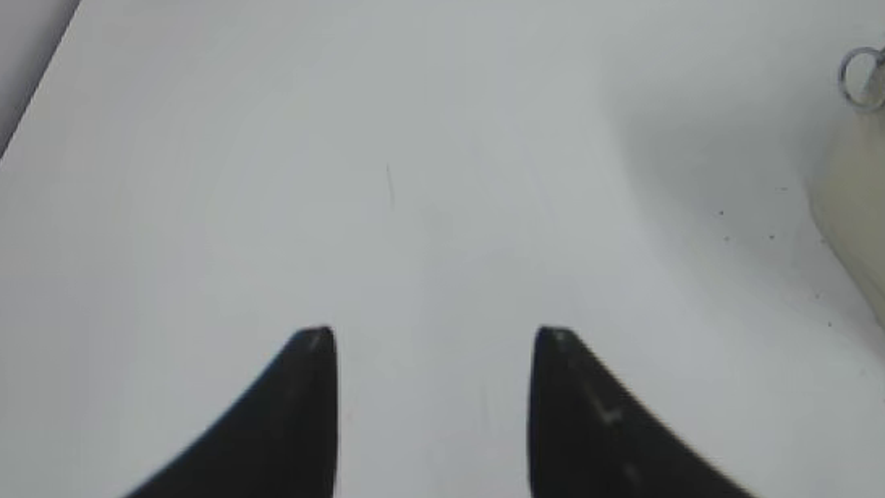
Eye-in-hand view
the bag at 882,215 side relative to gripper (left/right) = right
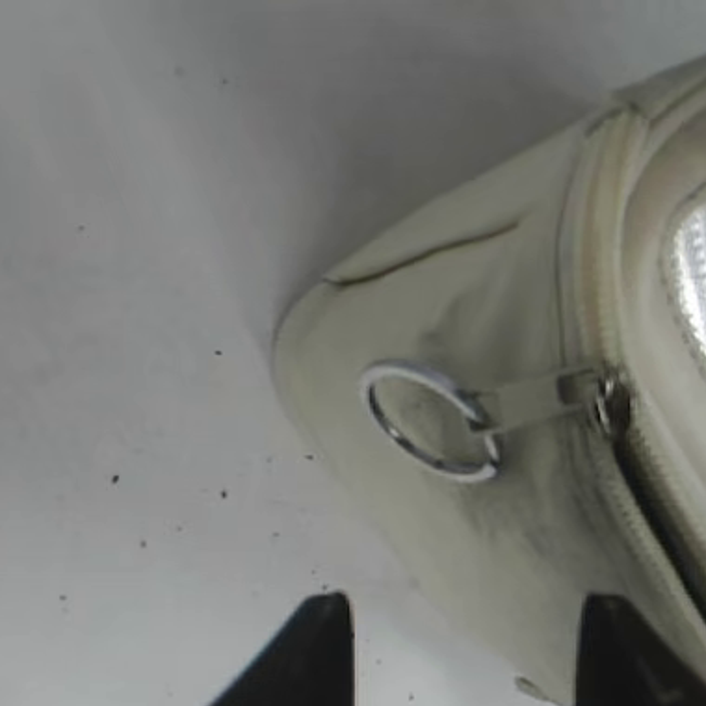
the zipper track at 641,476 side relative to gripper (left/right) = right
